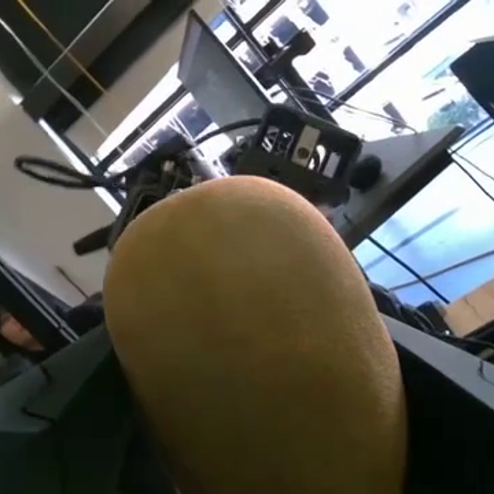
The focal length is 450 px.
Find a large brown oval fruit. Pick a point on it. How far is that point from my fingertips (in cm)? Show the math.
Where the fingertips would meet: at (253, 322), depth: about 10.9 cm
Large brown oval fruit: at (251, 342), depth: about 7.3 cm
Forward = object depth - fingertip depth = 7.3 - 10.9 = -3.6 cm
Right of the fingertips: about -0.4 cm
Down from the fingertips: about -0.3 cm
Distance = sqrt(forward^2 + right^2 + down^2) = sqrt((-3.6)^2 + (-0.4)^2 + (-0.3)^2) = 3.6 cm
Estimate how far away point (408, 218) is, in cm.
308.4
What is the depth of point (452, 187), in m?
2.976
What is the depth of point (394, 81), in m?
3.343
